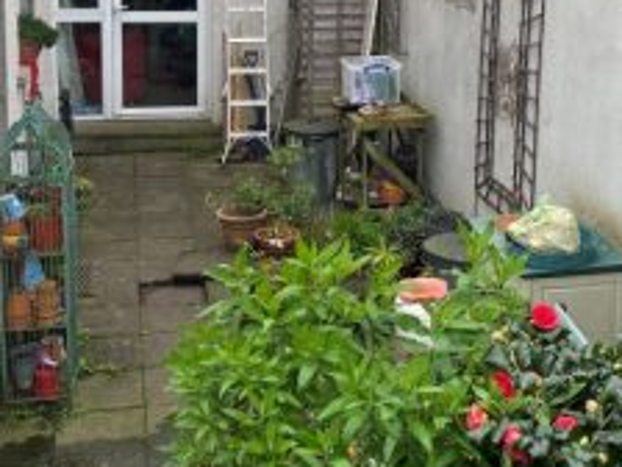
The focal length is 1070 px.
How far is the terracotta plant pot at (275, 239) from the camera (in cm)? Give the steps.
Endpoints: (251, 241), (299, 241)
Real size ≈ 32.2 cm
Size in pixels = 299 - 251 = 48 px
Distance from the camera = focal length * real size / size in pixels = 1070 * 32.2 / 48 = 717.8 cm
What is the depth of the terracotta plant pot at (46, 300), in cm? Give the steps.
Endpoints: (45, 279), (49, 326)
Real size ≈ 23.1 cm
Size in pixels = sqrt((49 - 45)^2 + (326 - 279)^2) = 47 px
Distance from the camera = focal length * real size / size in pixels = 1070 * 23.1 / 47 = 525.9 cm
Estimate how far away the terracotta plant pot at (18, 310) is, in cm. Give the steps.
Endpoints: (18, 288), (18, 332)
Real size ≈ 21.3 cm
Size in pixels = 332 - 288 = 44 px
Distance from the camera = focal length * real size / size in pixels = 1070 * 21.3 / 44 = 518.0 cm
